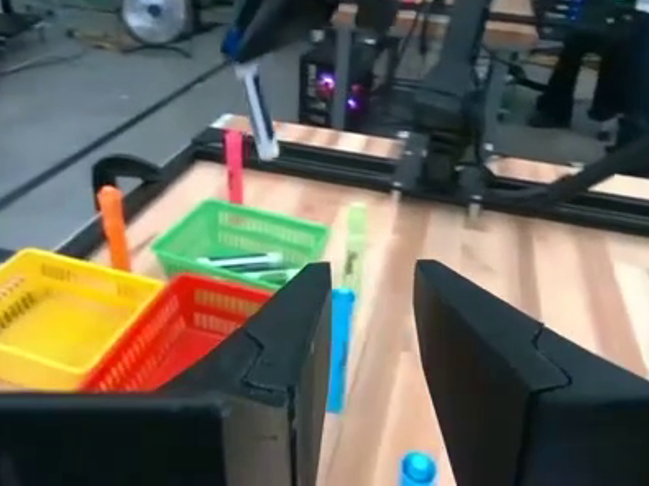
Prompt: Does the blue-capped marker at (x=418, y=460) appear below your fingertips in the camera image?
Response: yes

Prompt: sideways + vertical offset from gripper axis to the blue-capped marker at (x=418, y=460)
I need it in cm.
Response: right 3.5 cm, then down 16.2 cm

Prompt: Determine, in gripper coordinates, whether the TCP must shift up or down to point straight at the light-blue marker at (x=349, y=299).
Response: down

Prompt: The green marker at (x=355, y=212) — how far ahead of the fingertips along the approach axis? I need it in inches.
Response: 13.9 in

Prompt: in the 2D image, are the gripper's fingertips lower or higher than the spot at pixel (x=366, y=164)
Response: lower

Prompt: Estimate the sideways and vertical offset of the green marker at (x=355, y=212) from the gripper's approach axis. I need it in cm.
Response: right 1.3 cm, then down 12.4 cm

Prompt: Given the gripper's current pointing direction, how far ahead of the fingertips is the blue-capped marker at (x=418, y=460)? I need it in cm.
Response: 11.0 cm

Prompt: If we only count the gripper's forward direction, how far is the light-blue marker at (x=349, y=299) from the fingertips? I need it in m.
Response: 0.235 m

